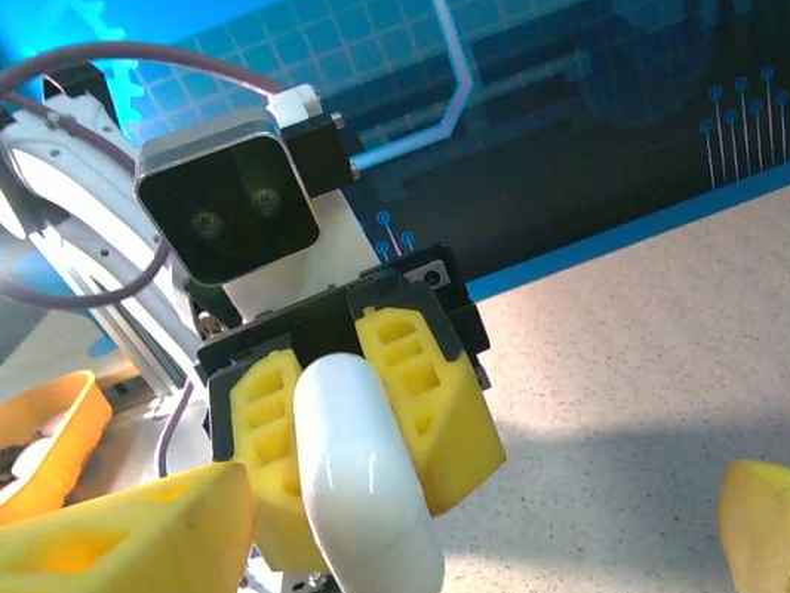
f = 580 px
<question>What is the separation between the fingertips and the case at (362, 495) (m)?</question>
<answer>0.030</answer>
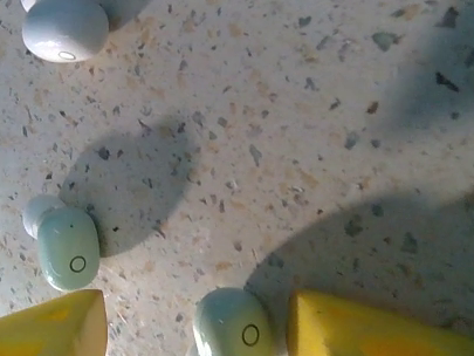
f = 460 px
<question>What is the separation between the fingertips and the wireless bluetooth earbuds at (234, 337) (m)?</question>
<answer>0.009</answer>
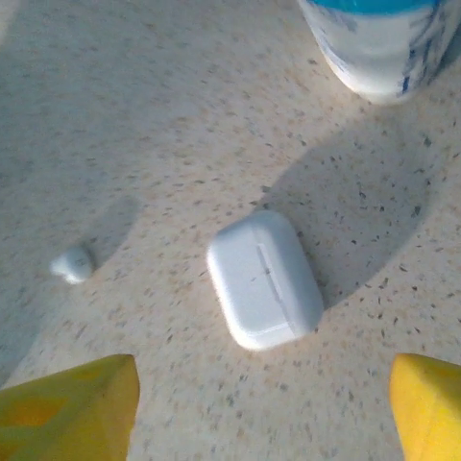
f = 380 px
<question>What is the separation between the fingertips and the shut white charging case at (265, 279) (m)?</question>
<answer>0.071</answer>
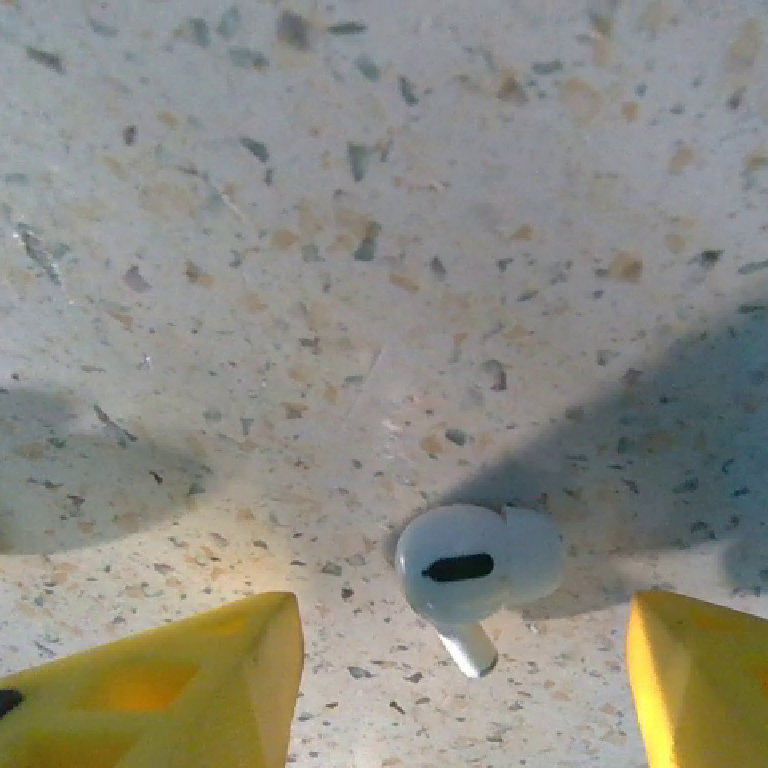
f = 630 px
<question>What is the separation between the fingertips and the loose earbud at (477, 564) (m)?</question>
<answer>0.017</answer>
